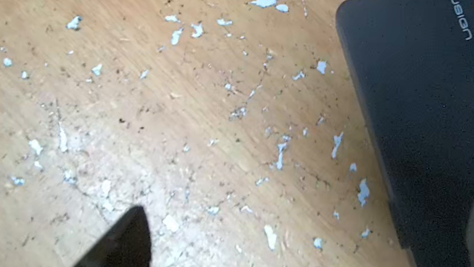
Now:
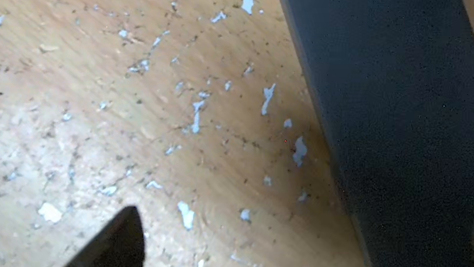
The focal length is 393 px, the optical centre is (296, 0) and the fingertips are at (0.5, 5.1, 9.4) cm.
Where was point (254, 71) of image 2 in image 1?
[326, 121]
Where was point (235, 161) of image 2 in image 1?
[310, 195]
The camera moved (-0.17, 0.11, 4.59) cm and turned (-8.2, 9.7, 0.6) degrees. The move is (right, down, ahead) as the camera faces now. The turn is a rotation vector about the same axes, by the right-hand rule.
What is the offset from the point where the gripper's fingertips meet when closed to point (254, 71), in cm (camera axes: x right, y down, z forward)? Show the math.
In image 1: (326, 121)
Lens distortion: small
Without the rotation = (326, 121) rotated by (8.2, -9.7, -0.6) degrees = (260, 62)
Disparity in y = 62 − 71 = -9 px, too small to triangulate
Estimated depth ≈ 16.5 cm
Right of the camera ≈ -1.8 cm
Down from the camera ≈ 2.8 cm
Offset = (right, down, depth) − fingertips = (-1.8, 2.8, 16.5) − (0.5, 5.1, 9.4) = (-2.3, -2.3, 7.1) cm
Is that point where the fingertips would close? no
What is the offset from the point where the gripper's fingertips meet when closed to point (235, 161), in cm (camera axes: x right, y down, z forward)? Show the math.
In image 1: (310, 195)
Lens distortion: small, but non-square pixels can throw off triangulation
Estimated depth ≈ 15.9 cm
Right of the camera ≈ -2.5 cm
Down from the camera ≈ 6.1 cm
Offset = (right, down, depth) − fingertips = (-2.5, 6.1, 15.9) − (0.5, 5.1, 9.4) = (-3.0, 1.0, 6.5) cm
Is that point where the fingertips would close? no
